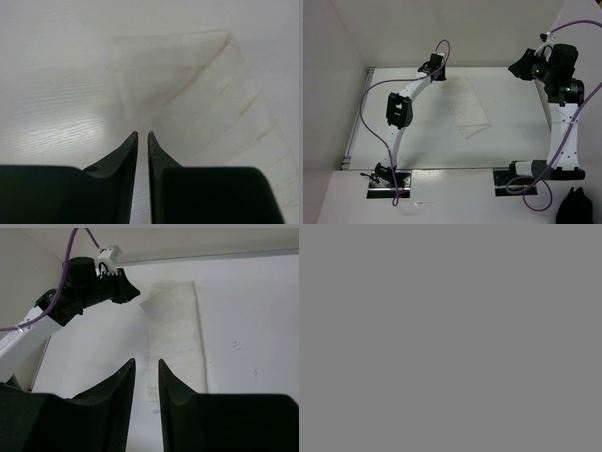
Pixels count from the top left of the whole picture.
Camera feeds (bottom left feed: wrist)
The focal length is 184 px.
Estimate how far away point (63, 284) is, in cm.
40.7
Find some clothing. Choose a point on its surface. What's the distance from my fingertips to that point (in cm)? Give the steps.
Where the fingertips would meet: pixel (146, 362), depth ~ 14.9 cm
Clothing: pixel (177, 331), depth ~ 61.0 cm
Forward = object depth - fingertip depth = 61.0 - 14.9 = 46.1 cm
Right of the fingertips ~ 8.6 cm
Down from the fingertips ~ -4.3 cm
Straight-line distance = sqrt(forward**2 + right**2 + down**2) = sqrt(46.1**2 + 8.6**2 + (-4.3)**2) = 47.1 cm
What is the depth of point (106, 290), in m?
0.483
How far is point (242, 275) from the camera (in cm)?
58.0
